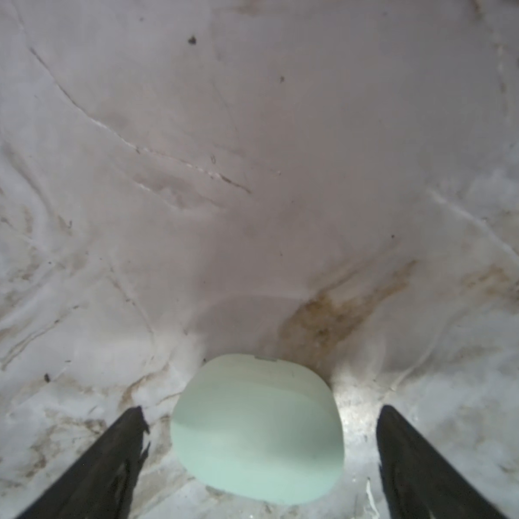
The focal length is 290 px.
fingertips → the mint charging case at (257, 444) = 6 mm.
